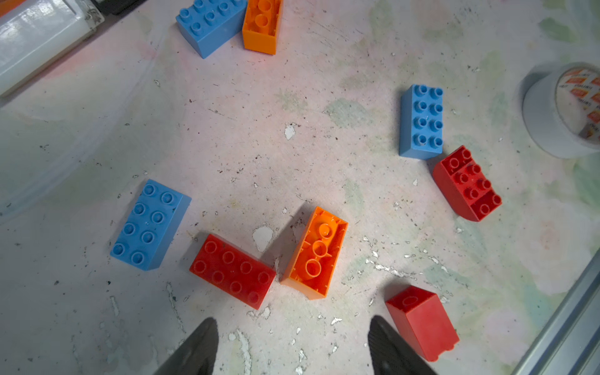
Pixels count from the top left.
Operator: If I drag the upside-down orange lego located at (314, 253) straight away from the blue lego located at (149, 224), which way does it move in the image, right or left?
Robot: right
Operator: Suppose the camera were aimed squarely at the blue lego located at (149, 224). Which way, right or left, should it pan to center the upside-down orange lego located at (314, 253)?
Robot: right
